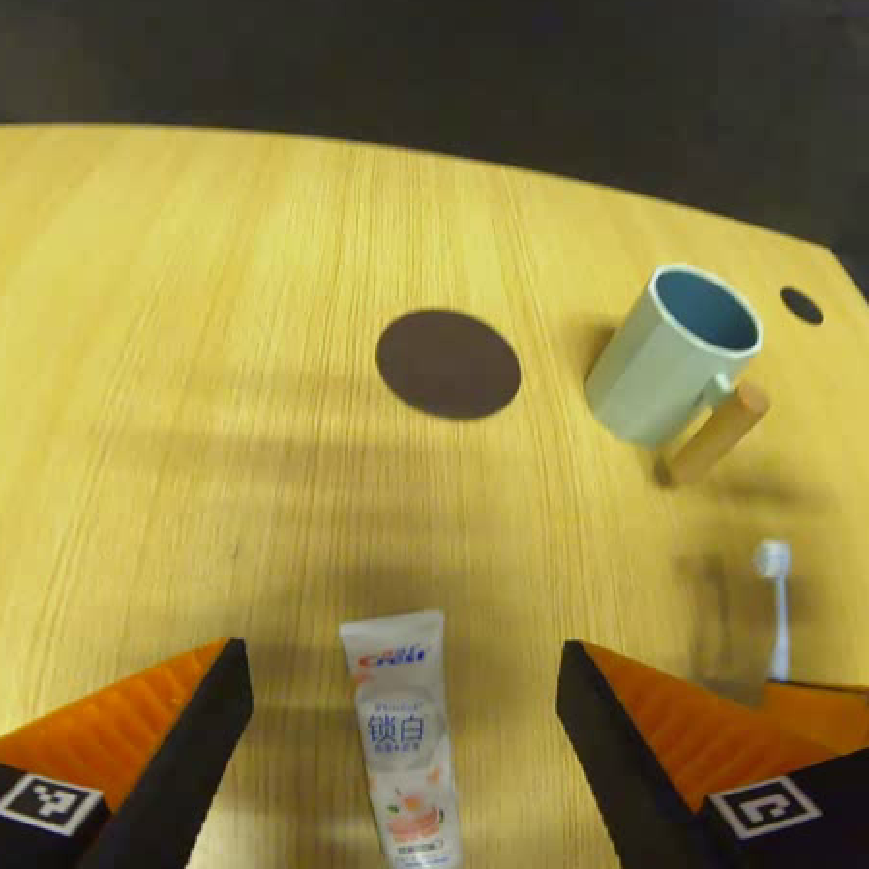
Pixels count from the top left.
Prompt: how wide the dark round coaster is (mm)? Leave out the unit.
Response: 105

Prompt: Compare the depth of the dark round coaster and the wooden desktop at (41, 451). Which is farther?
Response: dark round coaster

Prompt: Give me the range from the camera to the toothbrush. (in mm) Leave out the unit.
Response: 346

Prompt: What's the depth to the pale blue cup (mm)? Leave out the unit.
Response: 336

